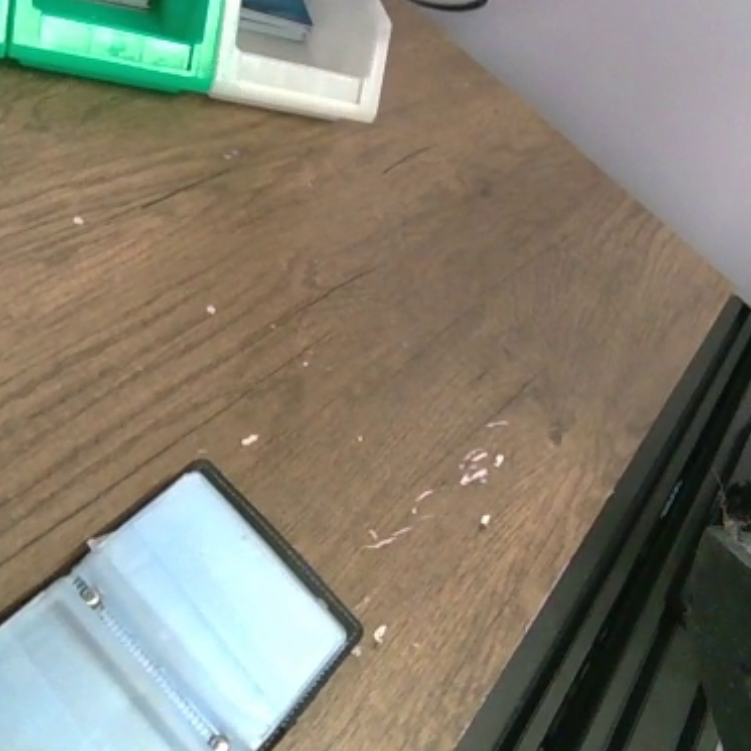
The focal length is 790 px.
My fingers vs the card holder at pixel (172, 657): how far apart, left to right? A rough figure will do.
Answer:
left by 57 mm
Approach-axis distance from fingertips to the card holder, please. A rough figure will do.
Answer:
140 mm
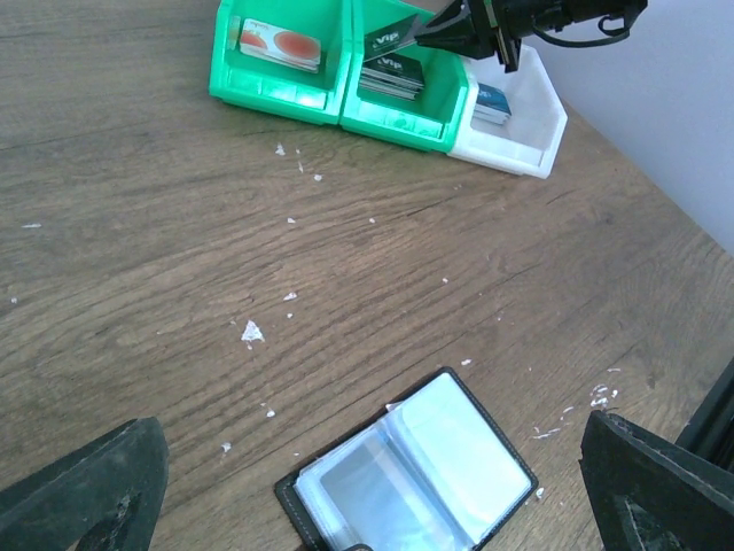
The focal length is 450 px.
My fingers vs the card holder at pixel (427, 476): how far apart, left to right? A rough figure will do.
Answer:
right by 35 mm
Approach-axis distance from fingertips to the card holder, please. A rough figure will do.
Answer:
136 mm
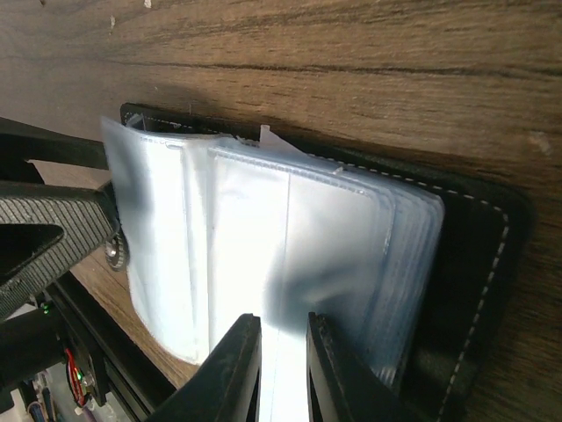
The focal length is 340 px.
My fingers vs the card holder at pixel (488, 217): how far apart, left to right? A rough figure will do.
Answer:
right by 38 mm
